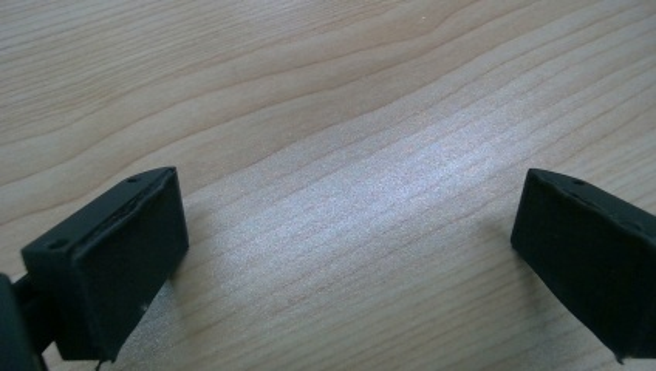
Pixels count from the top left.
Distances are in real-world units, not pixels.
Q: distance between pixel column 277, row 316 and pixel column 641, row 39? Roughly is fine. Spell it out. seventeen centimetres
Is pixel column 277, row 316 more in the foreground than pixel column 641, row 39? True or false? true
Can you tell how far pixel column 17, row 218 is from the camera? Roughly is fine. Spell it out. ten centimetres
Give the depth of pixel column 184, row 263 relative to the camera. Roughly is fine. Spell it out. ten centimetres
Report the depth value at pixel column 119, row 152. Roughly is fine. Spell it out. eleven centimetres
